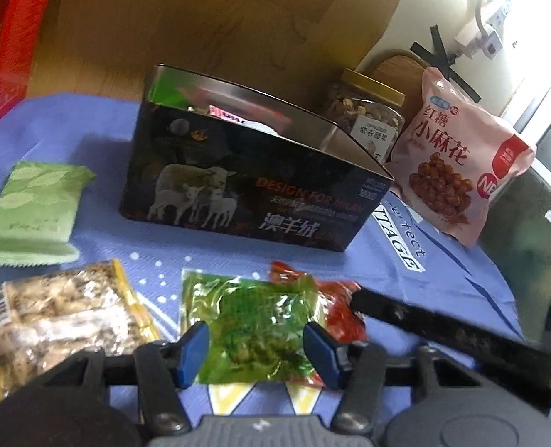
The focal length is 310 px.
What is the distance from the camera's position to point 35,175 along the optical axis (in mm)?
144

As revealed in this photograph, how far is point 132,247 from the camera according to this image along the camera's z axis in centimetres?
16.9

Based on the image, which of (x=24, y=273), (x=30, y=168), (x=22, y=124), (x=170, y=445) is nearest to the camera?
(x=170, y=445)

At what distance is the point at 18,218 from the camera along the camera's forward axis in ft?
0.39

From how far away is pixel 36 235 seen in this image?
4.74 inches

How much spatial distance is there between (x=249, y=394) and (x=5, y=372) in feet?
0.38

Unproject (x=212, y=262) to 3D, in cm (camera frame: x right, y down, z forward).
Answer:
(-4.0, 2.5, 19.1)

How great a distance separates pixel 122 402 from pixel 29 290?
6.2 centimetres

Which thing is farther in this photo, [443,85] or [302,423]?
[443,85]

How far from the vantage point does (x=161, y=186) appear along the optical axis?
17.9 cm

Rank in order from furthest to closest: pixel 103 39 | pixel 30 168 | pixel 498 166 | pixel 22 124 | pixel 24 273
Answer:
pixel 498 166 → pixel 103 39 → pixel 22 124 → pixel 30 168 → pixel 24 273

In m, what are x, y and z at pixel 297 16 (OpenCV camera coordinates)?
(0.030, -0.258, 0.320)

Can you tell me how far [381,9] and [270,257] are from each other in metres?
0.36

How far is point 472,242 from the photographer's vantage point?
0.46m

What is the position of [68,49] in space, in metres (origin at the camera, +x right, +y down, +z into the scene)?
(-0.238, -0.216, 0.261)

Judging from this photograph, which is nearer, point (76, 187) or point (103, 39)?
point (76, 187)

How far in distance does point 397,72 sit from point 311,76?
142 mm

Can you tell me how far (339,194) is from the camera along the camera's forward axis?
22.6 cm

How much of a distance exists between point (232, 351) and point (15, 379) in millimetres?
107

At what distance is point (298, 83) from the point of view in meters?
0.39

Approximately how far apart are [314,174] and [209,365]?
5.42 inches

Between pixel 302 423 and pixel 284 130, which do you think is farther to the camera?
pixel 284 130

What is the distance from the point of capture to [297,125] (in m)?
0.31
